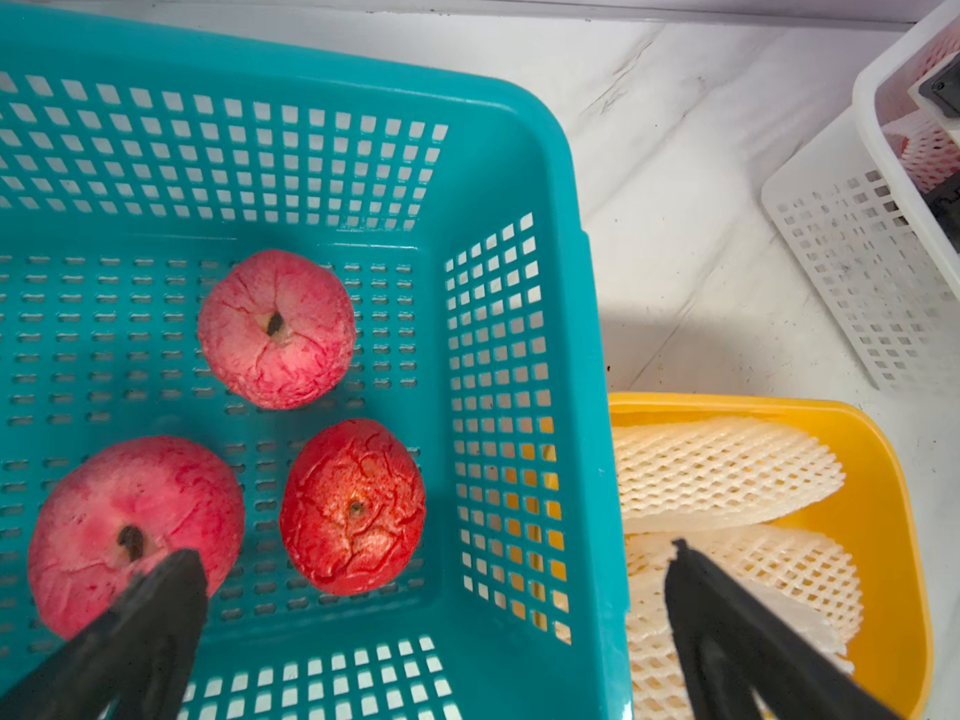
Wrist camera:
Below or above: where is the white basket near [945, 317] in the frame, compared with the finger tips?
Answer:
Above.
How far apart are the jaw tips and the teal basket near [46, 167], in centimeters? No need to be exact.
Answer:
23 centimeters.
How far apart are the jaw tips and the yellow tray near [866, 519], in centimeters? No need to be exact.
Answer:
33 centimeters.
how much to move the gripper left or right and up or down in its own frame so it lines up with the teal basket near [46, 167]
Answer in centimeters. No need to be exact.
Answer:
17 centimeters left; 5 centimeters up.
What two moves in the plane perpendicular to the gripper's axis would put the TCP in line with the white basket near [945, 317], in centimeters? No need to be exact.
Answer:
31 centimeters right; 4 centimeters down.
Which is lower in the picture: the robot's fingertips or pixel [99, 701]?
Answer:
Pixel [99, 701].
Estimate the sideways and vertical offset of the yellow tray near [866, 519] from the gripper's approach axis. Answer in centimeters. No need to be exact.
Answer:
26 centimeters right; 15 centimeters down.
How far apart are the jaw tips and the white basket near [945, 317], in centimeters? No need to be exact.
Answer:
36 centimeters.
